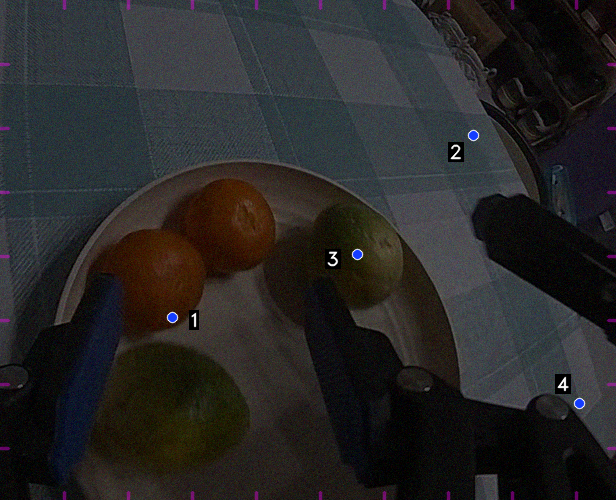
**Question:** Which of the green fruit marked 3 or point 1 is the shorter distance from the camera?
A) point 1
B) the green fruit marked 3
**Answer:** A)

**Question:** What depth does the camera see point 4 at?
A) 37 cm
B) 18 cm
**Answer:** A)

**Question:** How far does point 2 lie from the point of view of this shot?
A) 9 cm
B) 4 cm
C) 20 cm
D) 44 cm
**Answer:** D)

